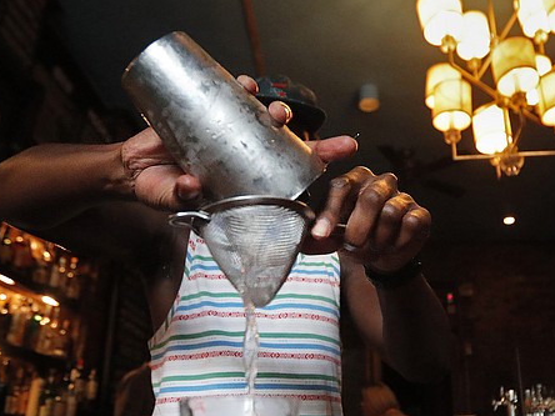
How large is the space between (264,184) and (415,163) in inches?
171

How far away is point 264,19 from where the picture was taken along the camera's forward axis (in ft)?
11.6

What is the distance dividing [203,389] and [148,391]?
2846mm

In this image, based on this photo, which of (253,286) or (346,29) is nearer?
(253,286)

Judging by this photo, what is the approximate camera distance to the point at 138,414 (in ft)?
11.7

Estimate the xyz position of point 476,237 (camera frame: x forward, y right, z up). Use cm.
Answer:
(715, 256, -39)

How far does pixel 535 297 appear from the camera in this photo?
7.05 meters

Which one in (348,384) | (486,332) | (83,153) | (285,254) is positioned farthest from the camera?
(486,332)

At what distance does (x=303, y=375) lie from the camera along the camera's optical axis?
1.01 meters

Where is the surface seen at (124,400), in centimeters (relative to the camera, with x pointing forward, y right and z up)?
(360, -98, -124)

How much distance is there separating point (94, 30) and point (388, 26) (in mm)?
1822

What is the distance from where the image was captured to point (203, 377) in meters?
0.97

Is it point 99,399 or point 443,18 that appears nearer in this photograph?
point 443,18

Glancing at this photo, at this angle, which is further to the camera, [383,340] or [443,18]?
[443,18]

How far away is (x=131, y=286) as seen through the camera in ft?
16.8

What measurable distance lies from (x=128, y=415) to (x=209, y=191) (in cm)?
328

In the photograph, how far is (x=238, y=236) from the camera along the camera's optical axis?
2.27ft

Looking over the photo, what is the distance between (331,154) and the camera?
29.0 inches

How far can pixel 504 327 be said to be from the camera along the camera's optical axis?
275 inches

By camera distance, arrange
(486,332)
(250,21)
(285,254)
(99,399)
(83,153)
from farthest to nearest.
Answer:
(486,332), (99,399), (250,21), (83,153), (285,254)

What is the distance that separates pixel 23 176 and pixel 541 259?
7.29 meters

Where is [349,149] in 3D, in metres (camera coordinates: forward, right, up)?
(0.74, 0.09, 0.08)

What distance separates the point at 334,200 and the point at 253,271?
0.14m
